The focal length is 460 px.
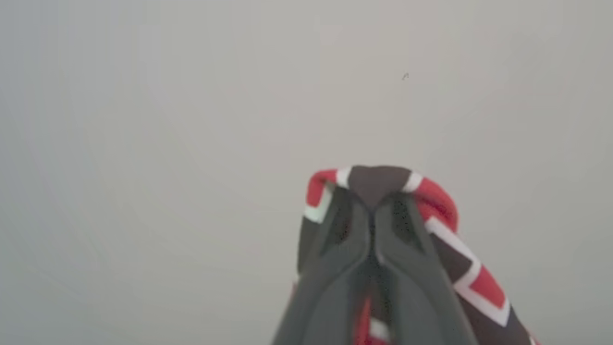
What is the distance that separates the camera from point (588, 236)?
0.47 meters

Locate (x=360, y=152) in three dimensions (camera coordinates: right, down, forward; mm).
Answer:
(54, -20, 461)

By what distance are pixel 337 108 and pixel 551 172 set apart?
226 mm

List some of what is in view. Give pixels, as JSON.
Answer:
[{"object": "garment", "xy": [499, 306]}]

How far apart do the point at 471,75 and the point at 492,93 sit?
2.8cm

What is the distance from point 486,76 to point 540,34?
0.06m

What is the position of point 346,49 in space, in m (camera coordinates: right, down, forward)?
(0.036, -0.113, 0.411)

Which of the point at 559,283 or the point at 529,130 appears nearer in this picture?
the point at 529,130

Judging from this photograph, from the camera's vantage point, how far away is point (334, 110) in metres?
0.45

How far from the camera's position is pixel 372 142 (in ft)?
1.49

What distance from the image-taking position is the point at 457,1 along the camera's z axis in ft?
1.21

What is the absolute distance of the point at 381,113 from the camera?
0.44m

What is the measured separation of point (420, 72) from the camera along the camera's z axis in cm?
40.9

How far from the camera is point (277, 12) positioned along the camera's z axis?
405mm

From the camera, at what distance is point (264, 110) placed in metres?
0.46

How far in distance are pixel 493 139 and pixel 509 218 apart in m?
0.10
